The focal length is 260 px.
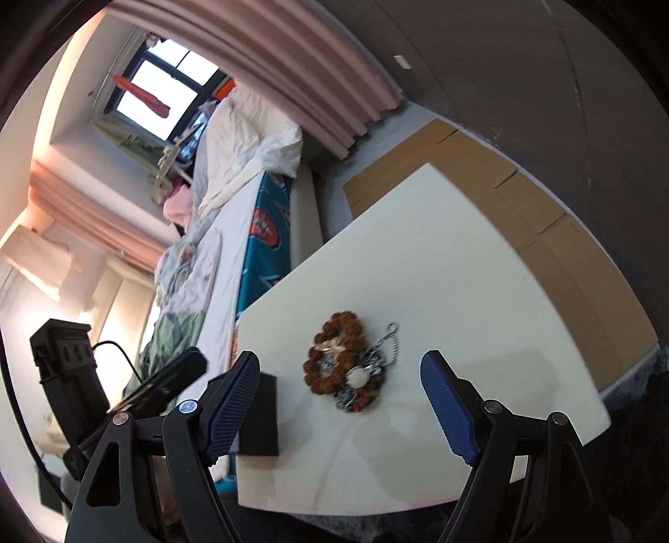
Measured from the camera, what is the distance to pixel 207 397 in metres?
0.079

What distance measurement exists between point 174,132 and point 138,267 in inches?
59.66

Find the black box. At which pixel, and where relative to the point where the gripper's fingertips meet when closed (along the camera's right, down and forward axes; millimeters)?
(261,414), offset (-98, 125, 160)

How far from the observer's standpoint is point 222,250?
2.755ft

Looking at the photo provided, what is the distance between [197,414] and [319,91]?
1644mm

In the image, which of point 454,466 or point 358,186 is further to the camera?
point 358,186

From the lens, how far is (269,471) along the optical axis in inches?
10.43

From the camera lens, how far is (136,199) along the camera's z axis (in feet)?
5.510

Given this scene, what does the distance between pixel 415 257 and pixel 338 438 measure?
20.9cm

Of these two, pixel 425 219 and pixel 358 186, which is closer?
pixel 425 219

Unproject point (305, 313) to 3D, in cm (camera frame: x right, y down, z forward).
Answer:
(-4.6, 3.7, 36.1)

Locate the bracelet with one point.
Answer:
(318,370)

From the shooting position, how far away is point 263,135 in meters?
1.343

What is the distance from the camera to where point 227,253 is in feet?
2.536

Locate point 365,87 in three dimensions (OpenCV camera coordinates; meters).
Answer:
(0.170, -1.245, 1.245)

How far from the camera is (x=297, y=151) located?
3.860ft

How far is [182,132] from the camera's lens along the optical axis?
203.2 cm

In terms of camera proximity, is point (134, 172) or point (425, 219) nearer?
point (425, 219)

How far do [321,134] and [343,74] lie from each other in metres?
0.437
